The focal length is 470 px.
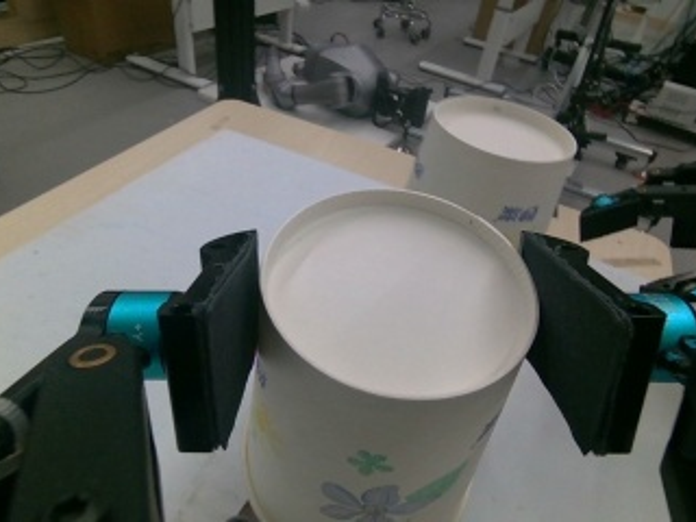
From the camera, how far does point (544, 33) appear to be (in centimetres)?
295.7

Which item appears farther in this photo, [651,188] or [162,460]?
[651,188]

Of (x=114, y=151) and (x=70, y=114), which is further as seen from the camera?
(x=70, y=114)

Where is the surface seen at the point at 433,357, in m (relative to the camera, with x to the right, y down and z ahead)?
(0.015, 0.017, 0.082)

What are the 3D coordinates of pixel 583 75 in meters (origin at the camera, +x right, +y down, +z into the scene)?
(0.795, -0.627, 1.584)

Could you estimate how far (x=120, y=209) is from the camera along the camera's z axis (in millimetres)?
428

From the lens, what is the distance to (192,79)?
81.95 inches

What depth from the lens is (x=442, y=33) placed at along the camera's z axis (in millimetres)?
3149

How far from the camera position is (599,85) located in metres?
2.564

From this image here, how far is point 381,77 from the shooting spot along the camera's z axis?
1.928 meters

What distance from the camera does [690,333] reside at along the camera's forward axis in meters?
0.077

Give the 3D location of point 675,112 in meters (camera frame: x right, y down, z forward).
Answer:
(1.640, -0.747, 2.353)

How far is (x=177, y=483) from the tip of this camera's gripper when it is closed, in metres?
0.210

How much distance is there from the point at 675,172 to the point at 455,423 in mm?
320

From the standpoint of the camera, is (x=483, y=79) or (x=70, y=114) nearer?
(x=70, y=114)

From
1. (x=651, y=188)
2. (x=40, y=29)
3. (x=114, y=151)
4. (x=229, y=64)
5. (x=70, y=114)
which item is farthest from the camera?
(x=40, y=29)

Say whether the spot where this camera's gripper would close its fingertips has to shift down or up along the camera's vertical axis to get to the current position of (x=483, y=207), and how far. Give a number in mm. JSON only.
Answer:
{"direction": "up", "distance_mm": 26}

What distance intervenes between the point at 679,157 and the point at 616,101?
537mm

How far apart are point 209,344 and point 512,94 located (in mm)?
2690

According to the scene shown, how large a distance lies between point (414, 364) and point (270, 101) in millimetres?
2123

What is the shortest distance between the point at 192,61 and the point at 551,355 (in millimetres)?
2313

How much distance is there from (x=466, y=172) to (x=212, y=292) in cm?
11.2

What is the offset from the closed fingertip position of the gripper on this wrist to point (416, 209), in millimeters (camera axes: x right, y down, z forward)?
(7, -20, 1)

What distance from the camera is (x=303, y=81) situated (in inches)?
78.74

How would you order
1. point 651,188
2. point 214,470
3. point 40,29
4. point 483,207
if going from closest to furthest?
point 483,207 → point 214,470 → point 651,188 → point 40,29

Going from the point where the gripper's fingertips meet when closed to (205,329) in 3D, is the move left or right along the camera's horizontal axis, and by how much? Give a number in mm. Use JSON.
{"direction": "left", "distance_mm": 31}

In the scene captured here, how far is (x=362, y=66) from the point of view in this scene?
1882 millimetres
